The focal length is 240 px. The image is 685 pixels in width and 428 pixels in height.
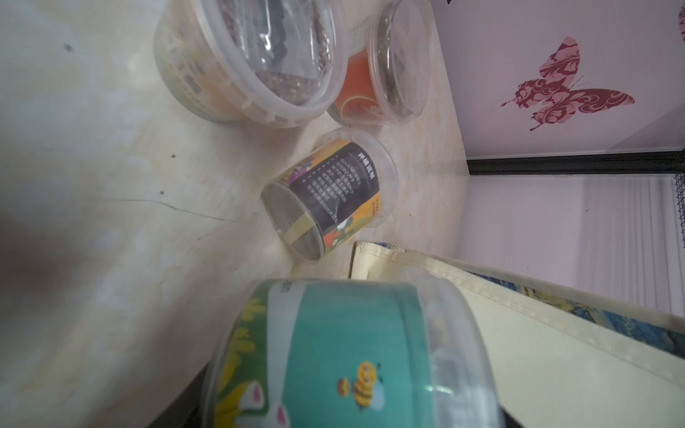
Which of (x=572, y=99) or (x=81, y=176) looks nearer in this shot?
(x=81, y=176)

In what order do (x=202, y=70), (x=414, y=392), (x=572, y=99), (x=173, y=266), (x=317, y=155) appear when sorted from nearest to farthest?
(x=414, y=392), (x=202, y=70), (x=173, y=266), (x=317, y=155), (x=572, y=99)

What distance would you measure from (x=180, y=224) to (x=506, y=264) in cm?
65.4

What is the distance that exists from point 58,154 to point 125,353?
8.2 cm

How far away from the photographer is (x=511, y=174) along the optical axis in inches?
24.69

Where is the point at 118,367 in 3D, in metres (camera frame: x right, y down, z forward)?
(-0.096, 0.066, 0.107)

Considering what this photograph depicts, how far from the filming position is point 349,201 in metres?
0.14

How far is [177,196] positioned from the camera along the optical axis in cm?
11.9

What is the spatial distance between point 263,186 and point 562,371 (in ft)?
0.65

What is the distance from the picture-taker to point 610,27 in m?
0.36

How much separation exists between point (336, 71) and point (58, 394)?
169mm

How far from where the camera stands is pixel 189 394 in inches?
2.52

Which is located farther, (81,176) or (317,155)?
(317,155)

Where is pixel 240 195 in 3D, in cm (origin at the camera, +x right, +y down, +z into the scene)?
(-5.7, -0.7, 14.5)

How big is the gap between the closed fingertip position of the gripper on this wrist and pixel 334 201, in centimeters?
6.9

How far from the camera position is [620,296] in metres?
0.45

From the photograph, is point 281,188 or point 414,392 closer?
point 414,392

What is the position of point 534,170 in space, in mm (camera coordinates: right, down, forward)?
(492, -87, 592)

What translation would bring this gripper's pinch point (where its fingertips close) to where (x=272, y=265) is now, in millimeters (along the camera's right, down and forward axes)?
(-44, -14, 72)

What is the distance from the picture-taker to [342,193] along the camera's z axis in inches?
5.54

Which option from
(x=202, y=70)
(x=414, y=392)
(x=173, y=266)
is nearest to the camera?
(x=414, y=392)

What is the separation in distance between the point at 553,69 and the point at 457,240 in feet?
1.22

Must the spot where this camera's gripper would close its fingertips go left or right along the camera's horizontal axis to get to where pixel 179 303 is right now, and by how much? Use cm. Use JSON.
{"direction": "left", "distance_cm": 8.1}

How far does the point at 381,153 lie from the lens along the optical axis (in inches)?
6.18

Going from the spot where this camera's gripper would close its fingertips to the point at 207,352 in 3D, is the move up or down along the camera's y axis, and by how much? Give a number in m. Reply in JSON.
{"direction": "down", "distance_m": 0.026}

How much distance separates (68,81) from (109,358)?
10.6cm

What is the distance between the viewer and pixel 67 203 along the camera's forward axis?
0.09 meters
